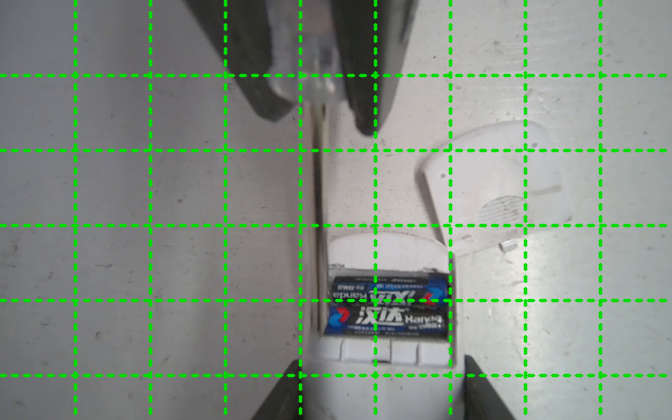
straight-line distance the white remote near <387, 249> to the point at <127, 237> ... 12 cm.
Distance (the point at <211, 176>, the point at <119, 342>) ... 8 cm.
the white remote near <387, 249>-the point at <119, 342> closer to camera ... The white remote near <387, 249>.
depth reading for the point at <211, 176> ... 13 cm.
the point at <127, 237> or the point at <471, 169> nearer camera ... The point at <471, 169>.
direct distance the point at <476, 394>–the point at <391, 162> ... 8 cm.
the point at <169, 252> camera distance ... 13 cm.
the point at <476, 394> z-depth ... 7 cm.
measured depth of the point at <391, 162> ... 11 cm.
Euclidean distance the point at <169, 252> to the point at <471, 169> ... 14 cm.
